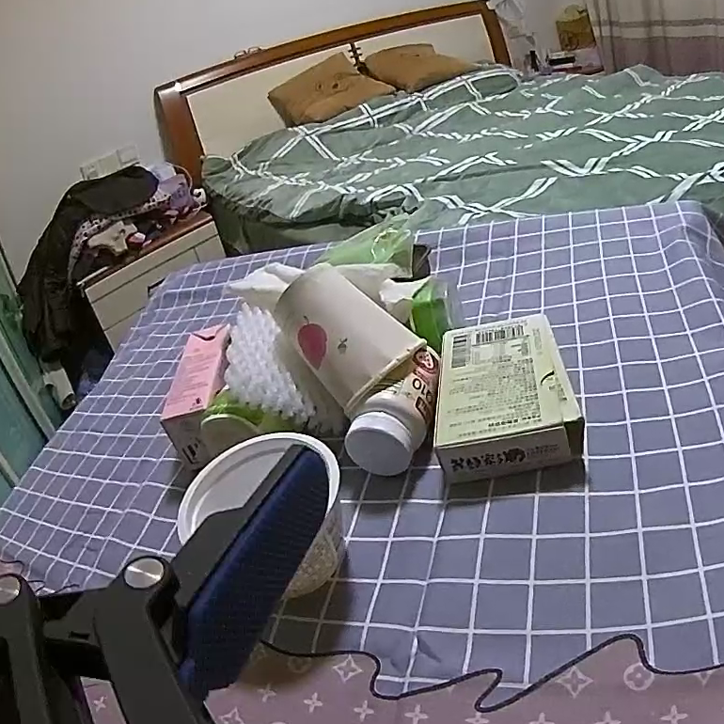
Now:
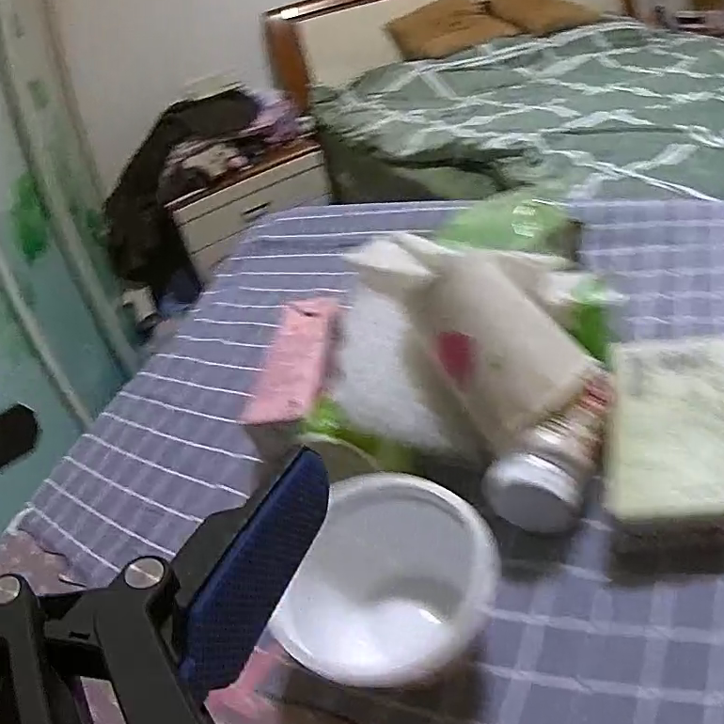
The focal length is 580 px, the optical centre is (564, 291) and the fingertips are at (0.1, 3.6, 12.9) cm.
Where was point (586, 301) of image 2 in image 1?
[422, 300]
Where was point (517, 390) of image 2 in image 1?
[361, 364]
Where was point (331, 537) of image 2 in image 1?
[221, 488]
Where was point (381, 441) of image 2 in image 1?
[263, 413]
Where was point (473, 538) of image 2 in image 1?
[327, 468]
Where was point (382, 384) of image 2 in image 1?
[262, 372]
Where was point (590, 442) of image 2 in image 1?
[423, 401]
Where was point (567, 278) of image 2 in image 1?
[408, 285]
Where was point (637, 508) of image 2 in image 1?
[455, 440]
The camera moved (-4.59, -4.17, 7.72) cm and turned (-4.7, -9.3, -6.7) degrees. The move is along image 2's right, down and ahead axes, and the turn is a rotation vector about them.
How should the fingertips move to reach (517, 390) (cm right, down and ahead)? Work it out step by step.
In image 1: (361, 364)
Lens distortion: small
Corrected for the turn = (361, 364) rotated by (4.7, 9.3, 6.7) degrees = (458, 296)
Parallax in y = 296 - 390 = -94 px
Pixels from centre = 296 - 291 = 5 px
Depth = (focal length * move down - pixels from centre * move ahead) / parallax = (580 * (-4.17) - 5 * 7.72) / (-94) = (-2418.6 - 38.6) / (-94) = -2457.2 / (-94) = 26.1 cm
Right of the camera = (x - centre x) * depth / focal length = (517 - 564) * 26.1 / 580 = -2.1 cm
Down from the camera = (y - centre y) * depth / focal length = (390 - 291) * 26.1 / 580 = 4.5 cm
From the fingertips = (right, down, depth) - fingertips = (-2.1, 4.5, 26.1) - (0.1, 3.6, 12.9) = (-2.2, 0.9, 13.2) cm
If I closed now, would that point be between the fingertips? no
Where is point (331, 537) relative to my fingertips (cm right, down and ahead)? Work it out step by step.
In image 1: (221, 488)
Lens distortion: significant, but it mostly cancels in the depth
Corrected for the turn = (221, 488) rotated by (4.7, 9.3, 6.7) degrees = (328, 391)
Parallax in y = 391 - 537 = -146 px
Pixels from centre = 391 - 291 = 100 px
Depth = (focal length * move down - pixels from centre * move ahead) / parallax = (580 * (-4.17) - 100 * 7.72) / (-146) = (-2418.6 - 772) / (-146) = -3190.6 / (-146) = 21.9 cm
Right of the camera ≈ -10.0 cm
Down from the camera ≈ 10.6 cm
From the fingertips = (right, down, depth) - fingertips = (-10.0, 10.6, 21.9) - (0.1, 3.6, 12.9) = (-10.1, 7.0, 9.0) cm
If I closed now, would that point be between the fingertips? no
